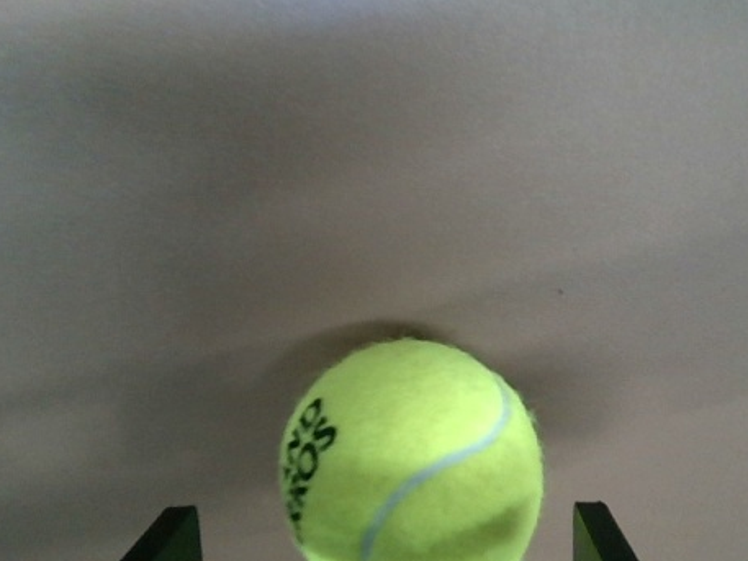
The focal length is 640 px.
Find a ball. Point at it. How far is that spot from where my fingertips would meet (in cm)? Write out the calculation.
Where the fingertips would meet: at (387, 517), depth ≈ 16.4 cm
Ball: at (413, 452), depth ≈ 12.9 cm
Ahead = object depth − fingertip depth = 12.9 − 16.4 = -3.5 cm
Right of the fingertips ≈ 0.8 cm
Down from the fingertips ≈ -2.6 cm
Total distance = √(ahead² + right² + down²) = √((-3.5)² + 0.8² + (-2.6)²) = 4.4 cm
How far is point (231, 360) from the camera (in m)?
0.177
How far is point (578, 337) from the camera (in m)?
0.184
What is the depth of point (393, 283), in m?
0.172
